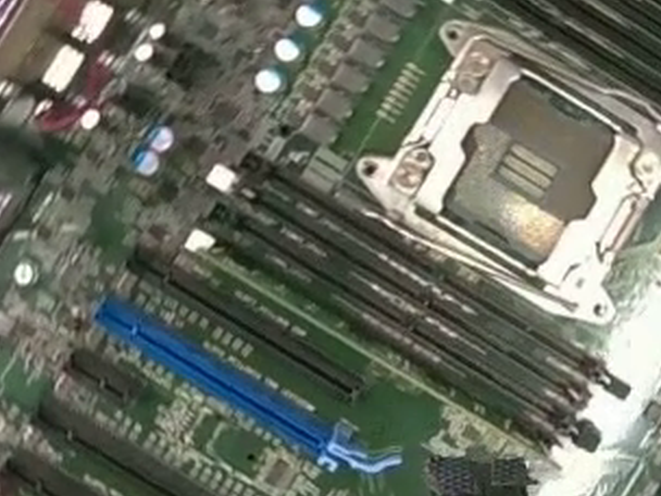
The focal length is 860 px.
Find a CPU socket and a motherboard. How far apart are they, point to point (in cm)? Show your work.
CPU socket: at (529, 170), depth ≈ 30.4 cm
Motherboard: at (431, 172), depth ≈ 29.7 cm
Gap across the image ≈ 3.5 cm
Depth gap = 30.4 - 29.7 = 0.7 cm
Straight-line distance = √(gap across the image² + depth gap²) = √(3.5² + 0.7²) = 3.6 cm
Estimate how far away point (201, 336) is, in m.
0.30
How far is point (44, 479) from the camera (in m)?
0.29
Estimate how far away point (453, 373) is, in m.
0.30
